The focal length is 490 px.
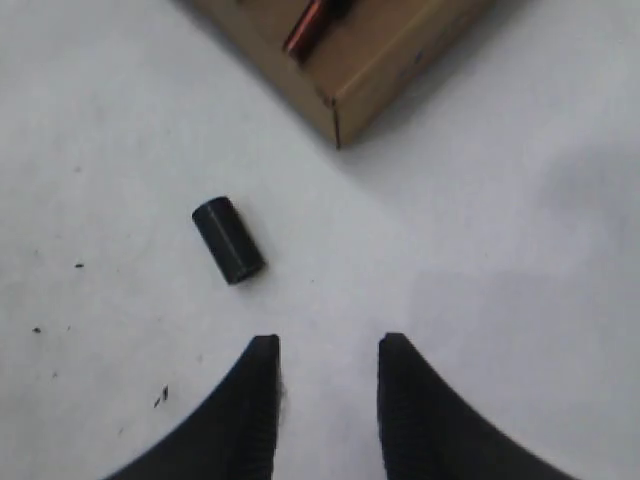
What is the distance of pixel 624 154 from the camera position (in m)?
0.21

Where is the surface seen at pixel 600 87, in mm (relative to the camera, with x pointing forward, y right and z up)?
(214, 122, 57)

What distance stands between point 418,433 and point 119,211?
18.4cm

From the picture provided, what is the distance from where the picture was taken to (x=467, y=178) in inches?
8.41

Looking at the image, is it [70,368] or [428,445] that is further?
[70,368]

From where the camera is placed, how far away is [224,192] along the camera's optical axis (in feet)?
0.72

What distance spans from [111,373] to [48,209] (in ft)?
0.26

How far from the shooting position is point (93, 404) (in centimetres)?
21.3

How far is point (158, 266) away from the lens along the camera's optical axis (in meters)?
0.22

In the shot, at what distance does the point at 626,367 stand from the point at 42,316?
0.818 feet

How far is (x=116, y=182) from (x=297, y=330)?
0.11 m

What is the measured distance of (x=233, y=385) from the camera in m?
0.09

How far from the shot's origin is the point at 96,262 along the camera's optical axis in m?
0.22

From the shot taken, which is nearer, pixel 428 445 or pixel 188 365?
pixel 428 445

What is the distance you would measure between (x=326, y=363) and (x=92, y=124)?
151mm

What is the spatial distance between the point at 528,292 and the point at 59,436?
21.0 centimetres

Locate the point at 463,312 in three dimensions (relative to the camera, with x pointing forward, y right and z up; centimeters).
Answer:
(20.8, 6.1, -4.0)

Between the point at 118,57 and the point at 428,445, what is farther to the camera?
the point at 118,57

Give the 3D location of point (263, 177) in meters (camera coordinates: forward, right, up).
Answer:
(0.219, -0.026, 0.019)

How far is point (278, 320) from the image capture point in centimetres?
21.2

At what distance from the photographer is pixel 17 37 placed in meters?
0.23
